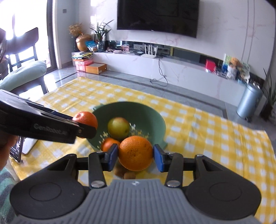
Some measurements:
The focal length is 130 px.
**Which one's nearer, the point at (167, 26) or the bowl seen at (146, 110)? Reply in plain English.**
Of the point at (167, 26) and the bowl seen at (146, 110), the lower depth value goes to the bowl seen at (146, 110).

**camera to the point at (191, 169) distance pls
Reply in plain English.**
The point at (191, 169) lies at roughly 0.085 m from the camera.

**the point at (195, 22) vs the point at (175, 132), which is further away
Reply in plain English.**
Of the point at (195, 22) and the point at (175, 132), the one with the larger depth is the point at (195, 22).

